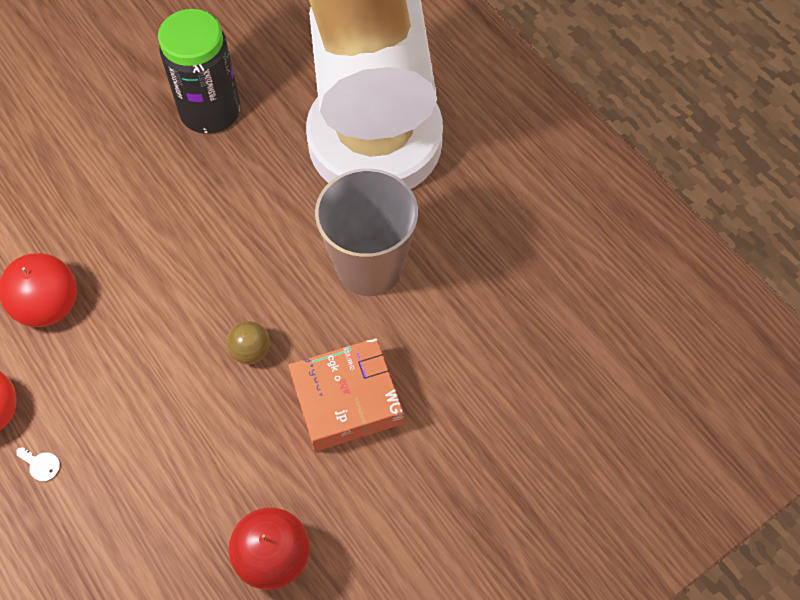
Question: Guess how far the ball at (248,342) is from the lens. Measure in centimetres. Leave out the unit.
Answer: 96

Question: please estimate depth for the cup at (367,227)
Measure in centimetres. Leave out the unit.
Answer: 103

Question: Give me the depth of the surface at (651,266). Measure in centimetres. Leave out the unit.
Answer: 103

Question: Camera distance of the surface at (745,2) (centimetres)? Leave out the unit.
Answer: 231

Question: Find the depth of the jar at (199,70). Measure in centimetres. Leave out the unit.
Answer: 101

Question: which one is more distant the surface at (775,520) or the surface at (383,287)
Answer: surface at (775,520)

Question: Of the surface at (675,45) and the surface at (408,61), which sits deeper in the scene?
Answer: surface at (675,45)

